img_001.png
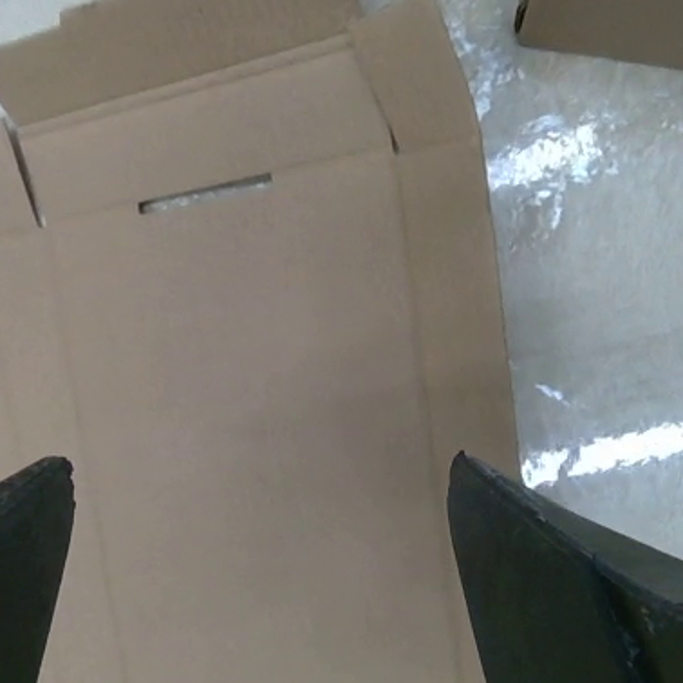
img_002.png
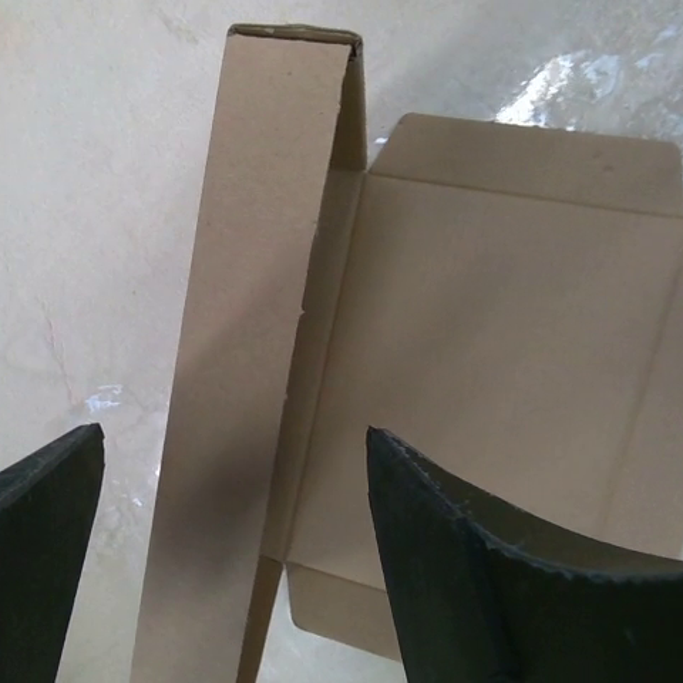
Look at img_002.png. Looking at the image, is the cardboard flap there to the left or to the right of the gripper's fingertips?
right
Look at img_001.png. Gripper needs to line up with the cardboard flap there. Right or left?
left
